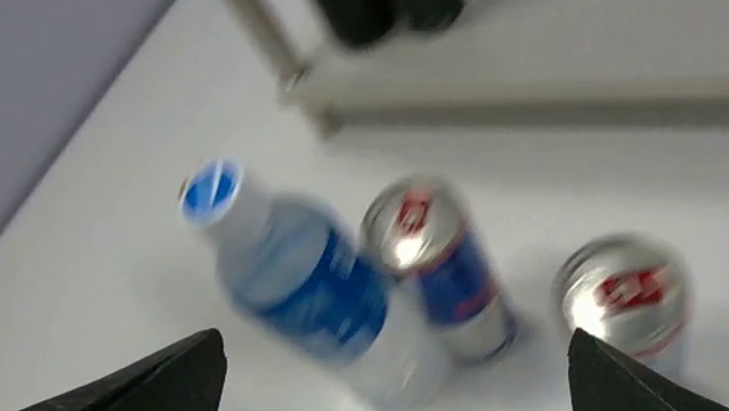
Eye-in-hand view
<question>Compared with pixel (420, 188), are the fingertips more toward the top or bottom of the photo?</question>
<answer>bottom</answer>
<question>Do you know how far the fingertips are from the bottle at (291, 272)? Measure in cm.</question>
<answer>12.4</answer>
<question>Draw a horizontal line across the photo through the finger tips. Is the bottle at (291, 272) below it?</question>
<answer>no</answer>
